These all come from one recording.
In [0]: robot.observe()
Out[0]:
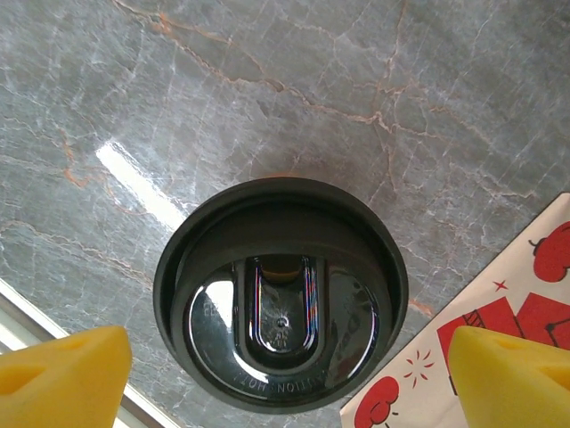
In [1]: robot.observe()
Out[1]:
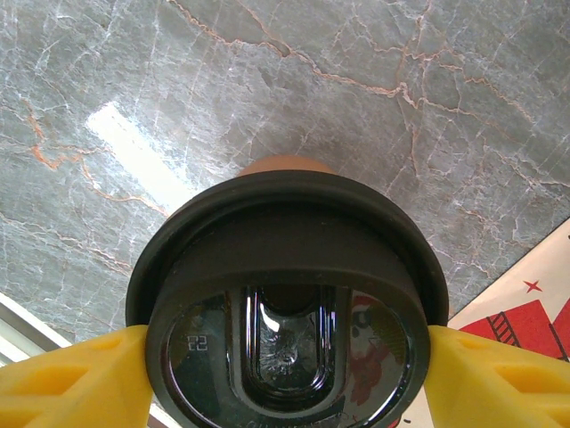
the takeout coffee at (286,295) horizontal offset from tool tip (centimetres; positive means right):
-0.1
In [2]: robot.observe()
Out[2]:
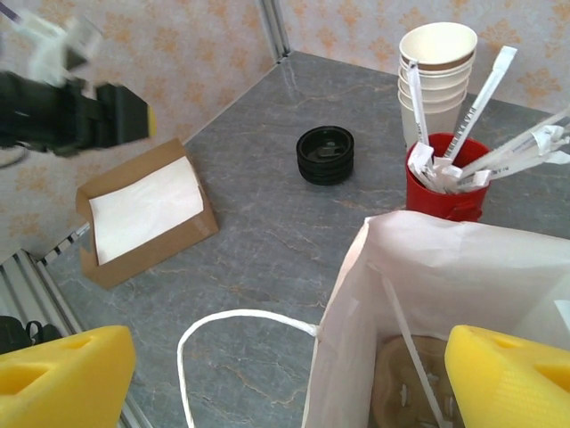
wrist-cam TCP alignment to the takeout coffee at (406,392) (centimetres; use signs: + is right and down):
(12.2, 25.6)
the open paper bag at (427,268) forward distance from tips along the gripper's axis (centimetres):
11.3
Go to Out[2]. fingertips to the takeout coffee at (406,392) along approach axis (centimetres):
17.3
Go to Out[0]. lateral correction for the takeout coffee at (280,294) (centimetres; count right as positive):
-0.3
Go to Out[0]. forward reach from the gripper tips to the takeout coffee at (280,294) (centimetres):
1.9
